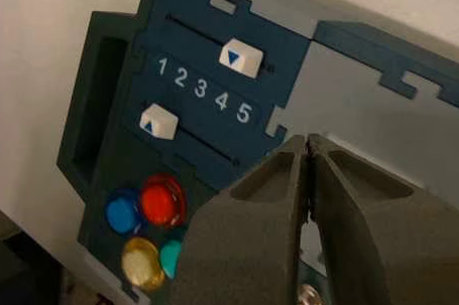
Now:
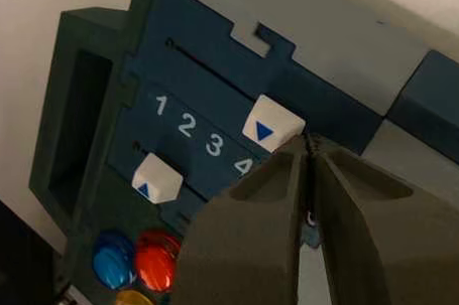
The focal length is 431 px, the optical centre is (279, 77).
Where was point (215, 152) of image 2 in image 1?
[201, 94]
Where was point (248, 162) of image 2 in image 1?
[225, 96]
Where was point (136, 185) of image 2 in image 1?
[143, 124]
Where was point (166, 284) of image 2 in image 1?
[168, 219]
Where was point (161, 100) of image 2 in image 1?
[163, 62]
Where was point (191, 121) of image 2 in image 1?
[184, 73]
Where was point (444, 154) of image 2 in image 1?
[351, 57]
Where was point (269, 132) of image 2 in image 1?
[237, 56]
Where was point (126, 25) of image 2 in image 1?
[138, 11]
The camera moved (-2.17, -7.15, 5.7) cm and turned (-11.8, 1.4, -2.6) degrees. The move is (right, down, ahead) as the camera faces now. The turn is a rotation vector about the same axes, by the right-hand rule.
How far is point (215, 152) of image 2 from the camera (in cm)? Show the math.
Same point in image 1: (201, 94)
Lens distortion: small
Without the rotation = (201, 94) rotated by (11.8, -1.4, 2.6) degrees = (190, 1)
Disparity in y = 1 - 152 = -151 px
Pixels from centre = 1 - 77 = -76 px
Depth = (focal length * move down - pixels from centre * move ahead) / disparity = (431 * (-7.15) - (-76) * 5.7) / (-151) = (-3081.65 - (-433.2)) / (-151) = -2648.45 / (-151) = 17.5 cm
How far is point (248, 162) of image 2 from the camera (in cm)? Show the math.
Same point in image 1: (225, 96)
Lens distortion: small
Without the rotation = (225, 96) rotated by (11.8, -1.4, 2.6) degrees = (215, 4)
Disparity in y = 4 - 162 = -158 px
Pixels from centre = 4 - 77 = -73 px
Depth = (focal length * move down - pixels from centre * move ahead) / disparity = (431 * (-7.15) - (-73) * 5.7) / (-158) = (-3081.65 - (-416.1)) / (-158) = -2665.55 / (-158) = 16.9 cm
